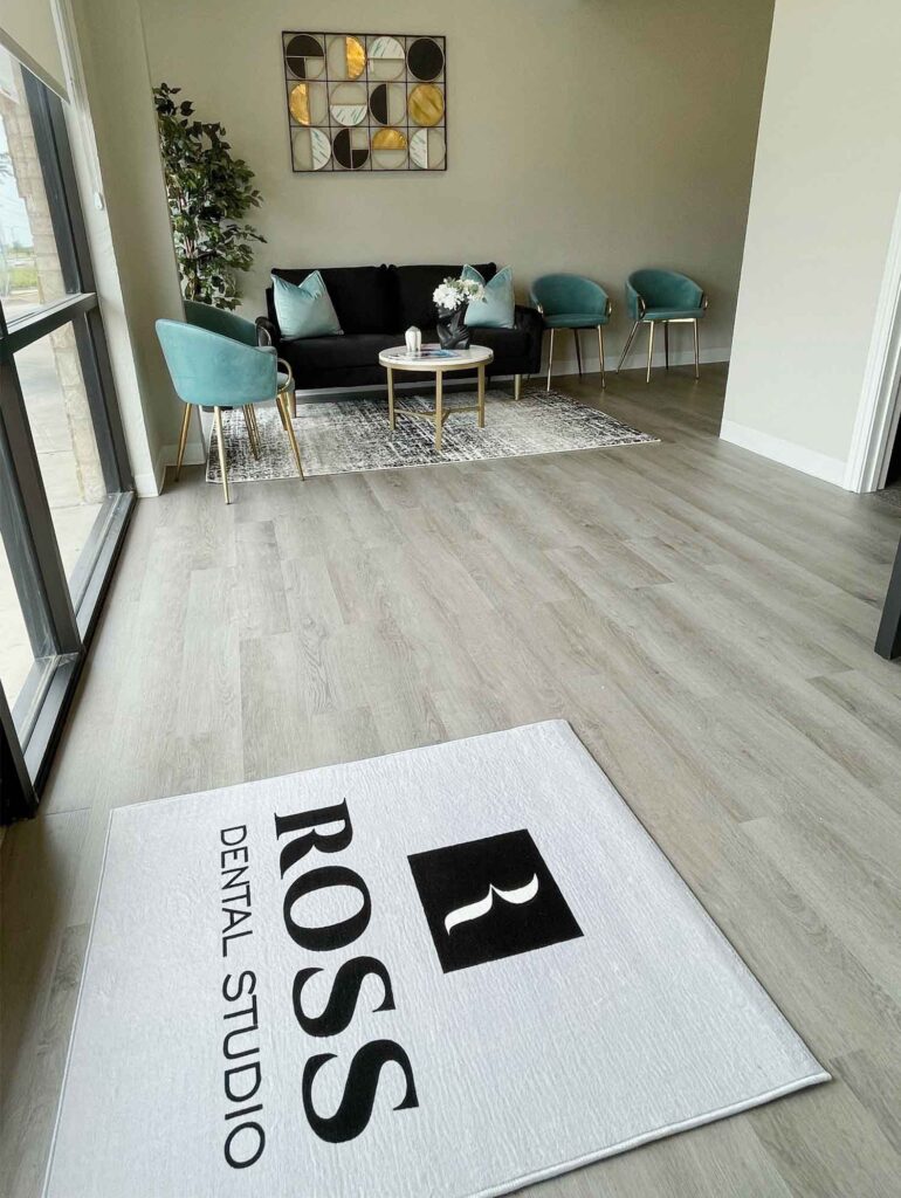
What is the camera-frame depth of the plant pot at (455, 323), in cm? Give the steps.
Edge pixels: (462, 303), (462, 349)
Actual size parallel to the image plane ≈ 28.4 cm
Size in the image = 349 - 303 = 46 px
Focal length ≈ 800 px
Depth = focal length · actual size / size in the image = 800 · 28.4 / 46 = 493.9 cm
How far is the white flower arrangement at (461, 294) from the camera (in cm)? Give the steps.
Edge pixels: (432, 294), (484, 295)
Actual size parallel to the image plane ≈ 31.3 cm
Size in the image = √((484 - 432)² + (295 - 294)²) = 52 px
Depth = focal length · actual size / size in the image = 800 · 31.3 / 52 = 481.5 cm
